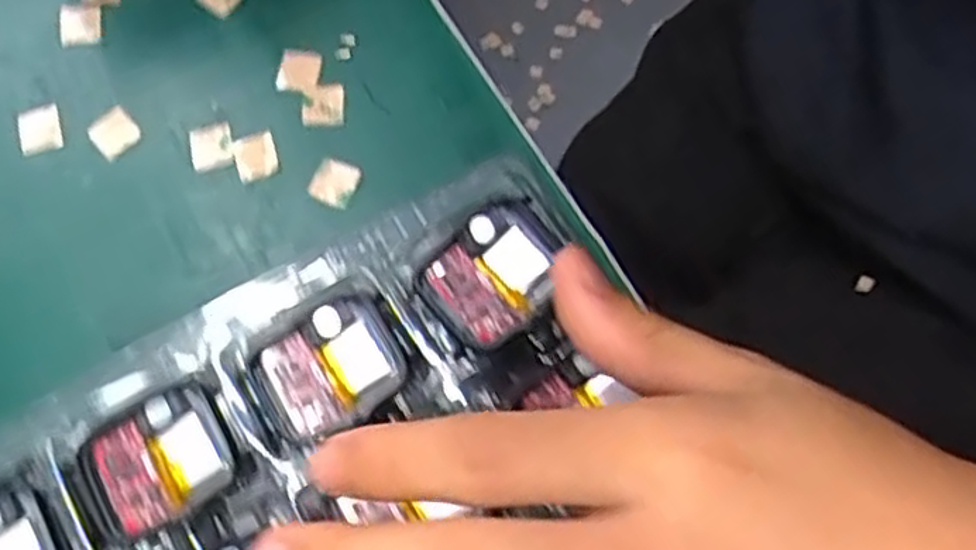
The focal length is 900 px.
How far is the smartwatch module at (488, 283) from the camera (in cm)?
27.7
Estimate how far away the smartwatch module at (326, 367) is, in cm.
26.9
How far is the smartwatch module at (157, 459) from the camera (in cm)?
26.2
